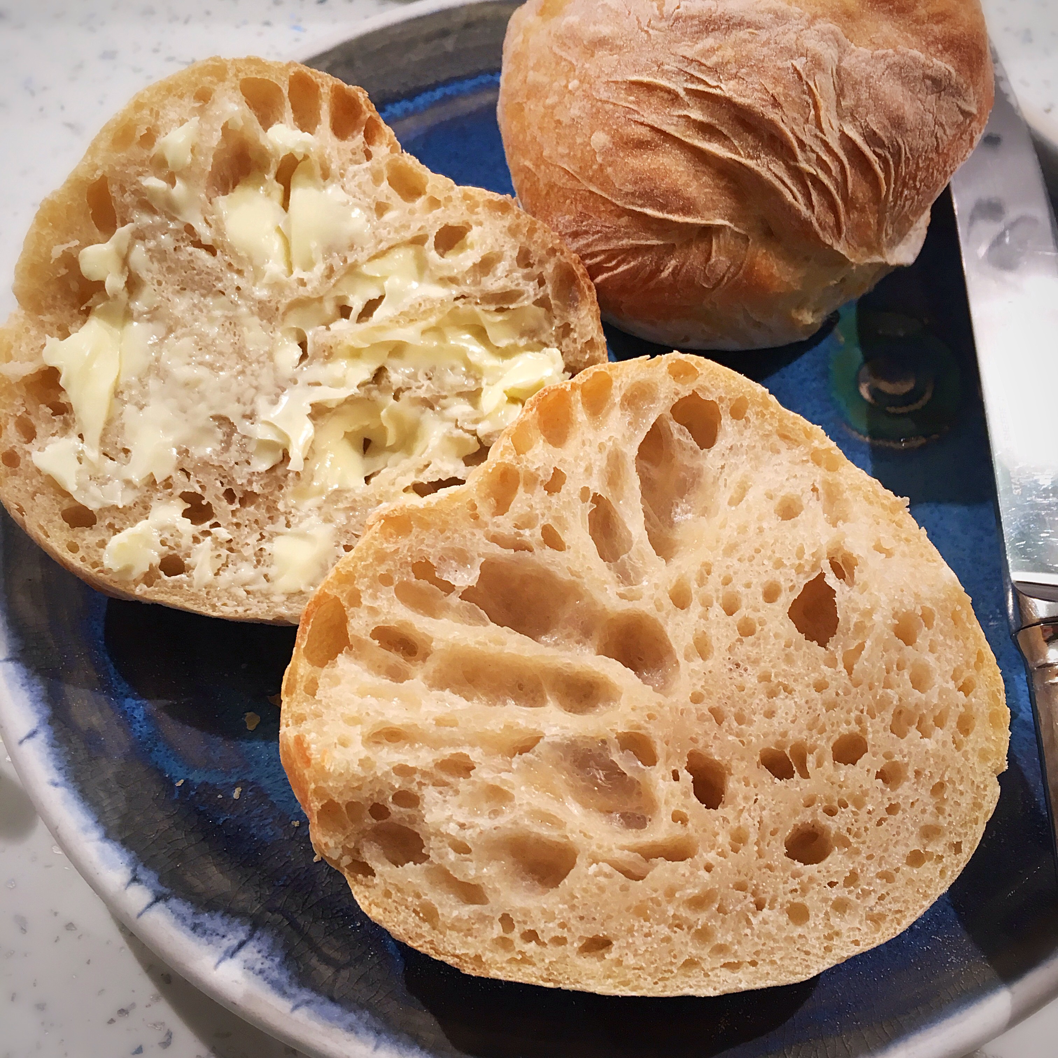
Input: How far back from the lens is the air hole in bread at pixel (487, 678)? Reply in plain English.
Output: Close to 171 millimetres.
